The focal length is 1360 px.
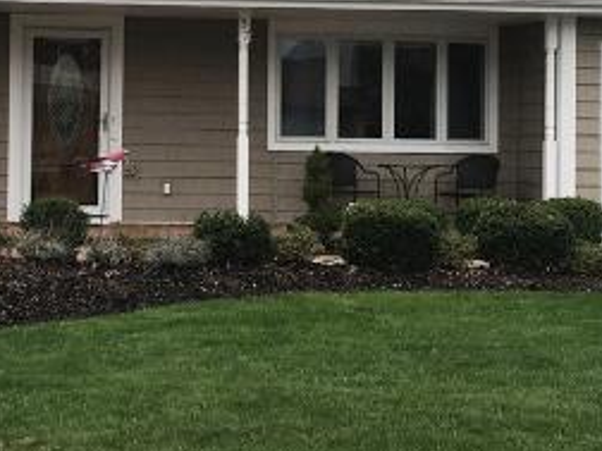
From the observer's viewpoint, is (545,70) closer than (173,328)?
No

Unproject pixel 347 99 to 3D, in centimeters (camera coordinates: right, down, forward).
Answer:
(51, -142, 1528)

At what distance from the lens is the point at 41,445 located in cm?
628

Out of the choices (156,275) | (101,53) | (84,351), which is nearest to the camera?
(84,351)

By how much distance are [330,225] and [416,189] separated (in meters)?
2.39

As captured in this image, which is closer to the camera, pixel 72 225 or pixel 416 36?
pixel 72 225

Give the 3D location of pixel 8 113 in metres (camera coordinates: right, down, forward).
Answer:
(-3.10, -1.19, 14.17)

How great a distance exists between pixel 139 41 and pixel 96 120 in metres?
0.97

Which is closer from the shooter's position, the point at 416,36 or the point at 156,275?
the point at 156,275

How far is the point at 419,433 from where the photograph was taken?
22.0ft

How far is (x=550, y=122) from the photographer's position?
47.3ft

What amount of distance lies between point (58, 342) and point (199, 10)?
572cm

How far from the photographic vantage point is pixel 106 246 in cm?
1156

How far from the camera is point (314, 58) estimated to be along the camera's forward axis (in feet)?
49.7

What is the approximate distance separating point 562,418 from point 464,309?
9.88 ft

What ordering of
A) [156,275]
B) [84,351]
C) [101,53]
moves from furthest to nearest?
[101,53] > [156,275] > [84,351]

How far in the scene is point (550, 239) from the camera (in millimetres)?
11904

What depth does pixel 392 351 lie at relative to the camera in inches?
337

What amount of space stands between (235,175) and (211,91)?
3.11 feet

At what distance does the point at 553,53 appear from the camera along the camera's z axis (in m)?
14.4

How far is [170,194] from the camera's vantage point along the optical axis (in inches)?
578

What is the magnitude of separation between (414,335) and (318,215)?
14.8 feet

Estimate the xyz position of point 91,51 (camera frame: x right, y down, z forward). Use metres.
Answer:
(-2.26, -1.89, 14.50)
